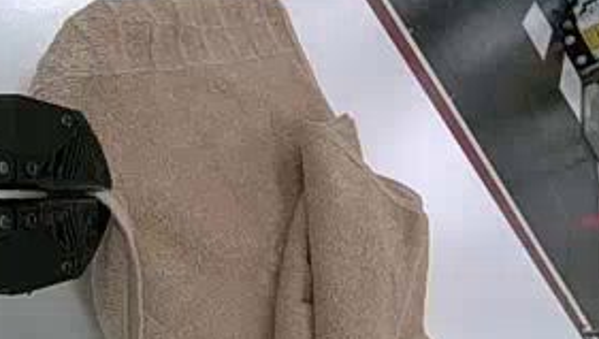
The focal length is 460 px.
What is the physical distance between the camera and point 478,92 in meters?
3.654

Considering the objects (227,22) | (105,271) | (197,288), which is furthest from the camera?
(227,22)

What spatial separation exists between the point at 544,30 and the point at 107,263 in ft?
25.288

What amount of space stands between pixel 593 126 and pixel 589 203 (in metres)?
1.980

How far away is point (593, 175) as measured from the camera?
5329mm

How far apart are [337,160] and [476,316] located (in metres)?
0.271

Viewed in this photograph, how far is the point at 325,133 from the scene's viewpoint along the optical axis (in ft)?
1.134

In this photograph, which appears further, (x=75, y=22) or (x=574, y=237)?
(x=574, y=237)

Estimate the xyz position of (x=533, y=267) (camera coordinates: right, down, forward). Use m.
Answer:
(0.323, 0.137, 0.654)

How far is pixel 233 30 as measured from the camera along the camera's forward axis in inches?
14.93

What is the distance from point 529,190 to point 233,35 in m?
3.673

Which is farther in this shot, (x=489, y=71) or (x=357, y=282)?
(x=489, y=71)

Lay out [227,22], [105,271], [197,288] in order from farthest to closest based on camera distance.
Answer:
[227,22] → [197,288] → [105,271]

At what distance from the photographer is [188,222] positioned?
271mm

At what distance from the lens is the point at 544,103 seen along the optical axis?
5086mm

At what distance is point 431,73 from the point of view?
3.065 metres

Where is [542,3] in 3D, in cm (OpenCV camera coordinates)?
(380.0, -260.5, 763.6)

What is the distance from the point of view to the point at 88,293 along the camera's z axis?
0.220 metres

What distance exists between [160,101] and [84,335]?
15.4cm

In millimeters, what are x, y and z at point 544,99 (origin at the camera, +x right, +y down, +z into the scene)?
(2606, -745, 5146)

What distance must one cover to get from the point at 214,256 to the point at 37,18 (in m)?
0.174

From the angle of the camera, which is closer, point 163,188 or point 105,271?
point 105,271

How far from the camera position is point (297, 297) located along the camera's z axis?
0.296 meters
